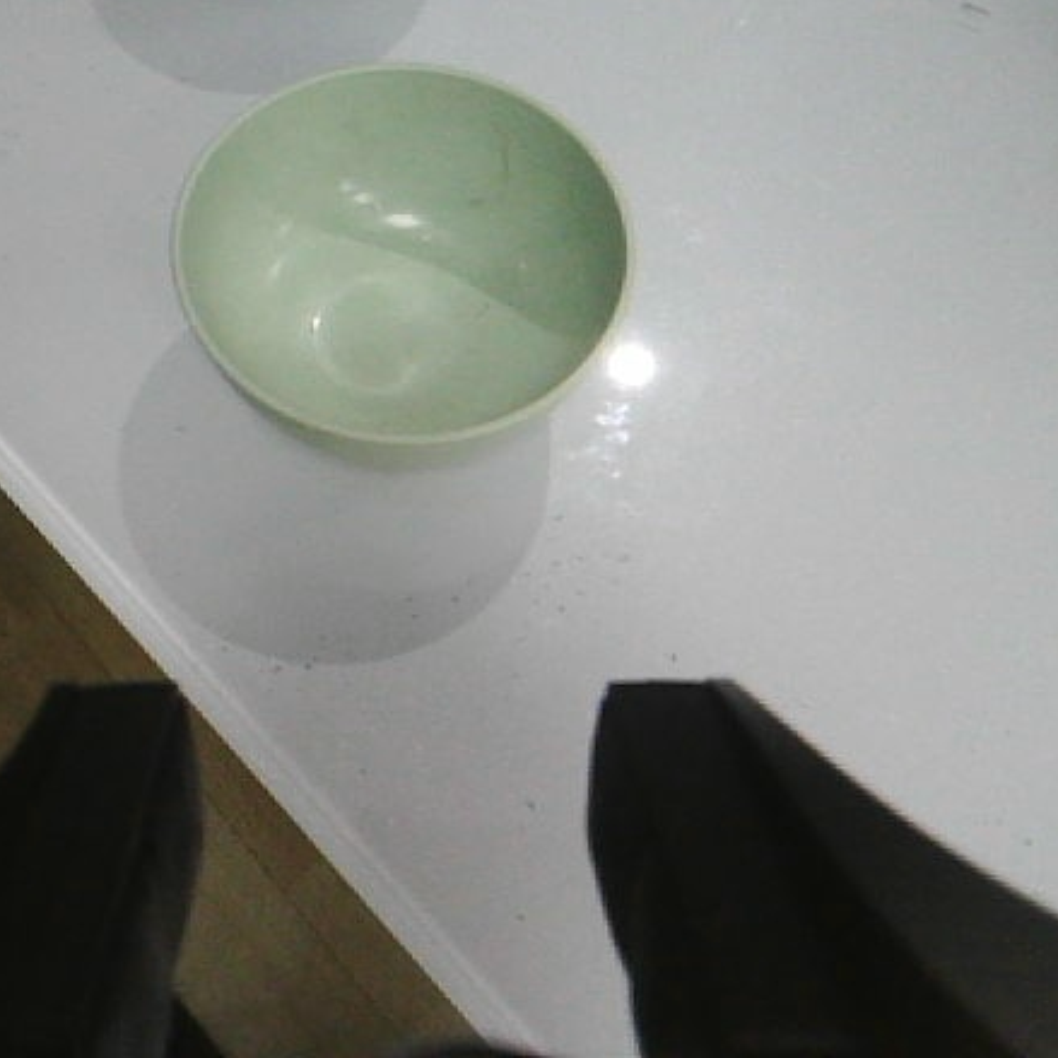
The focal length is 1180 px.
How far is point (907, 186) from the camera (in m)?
0.43
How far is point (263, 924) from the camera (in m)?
1.03
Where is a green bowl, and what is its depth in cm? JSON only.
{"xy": [403, 251], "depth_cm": 38.9}
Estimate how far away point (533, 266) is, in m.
0.38
